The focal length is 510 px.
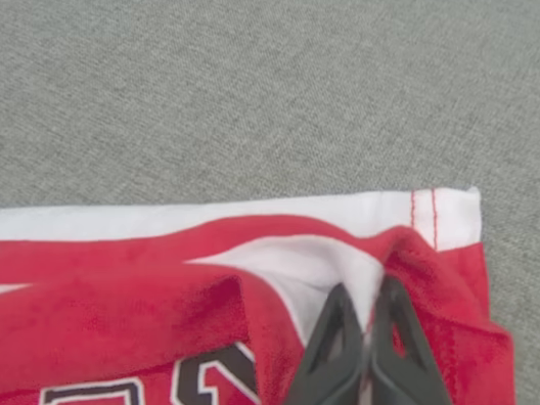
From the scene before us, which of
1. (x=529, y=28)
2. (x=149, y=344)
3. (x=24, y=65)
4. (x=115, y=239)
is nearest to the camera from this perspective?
(x=149, y=344)

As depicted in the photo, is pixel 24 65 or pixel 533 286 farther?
pixel 24 65

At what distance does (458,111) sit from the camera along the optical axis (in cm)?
15.9

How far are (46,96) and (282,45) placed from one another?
86mm

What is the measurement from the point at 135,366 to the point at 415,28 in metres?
0.147

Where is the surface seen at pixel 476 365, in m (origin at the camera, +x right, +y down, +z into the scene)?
(0.049, 0.039, 0.111)

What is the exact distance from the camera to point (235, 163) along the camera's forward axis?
0.540 feet

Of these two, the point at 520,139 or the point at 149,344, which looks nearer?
the point at 149,344

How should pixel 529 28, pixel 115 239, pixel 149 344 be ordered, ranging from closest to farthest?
1. pixel 149 344
2. pixel 115 239
3. pixel 529 28

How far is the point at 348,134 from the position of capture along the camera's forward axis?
0.531 feet

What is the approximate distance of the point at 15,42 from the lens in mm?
218

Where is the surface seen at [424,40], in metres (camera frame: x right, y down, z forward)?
(0.055, -0.058, 0.179)

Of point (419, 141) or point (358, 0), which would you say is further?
point (358, 0)

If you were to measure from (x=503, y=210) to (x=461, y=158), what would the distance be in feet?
0.070

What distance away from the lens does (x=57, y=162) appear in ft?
0.591

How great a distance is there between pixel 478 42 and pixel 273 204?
0.313ft

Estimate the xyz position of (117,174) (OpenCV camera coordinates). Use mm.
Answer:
(-47, -8, 172)

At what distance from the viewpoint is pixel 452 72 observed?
0.553 feet

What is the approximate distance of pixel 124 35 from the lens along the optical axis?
20.8 centimetres

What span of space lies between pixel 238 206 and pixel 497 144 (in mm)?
82

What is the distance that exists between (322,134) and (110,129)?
0.235ft

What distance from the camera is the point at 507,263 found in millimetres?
130

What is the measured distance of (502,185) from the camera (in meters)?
0.142
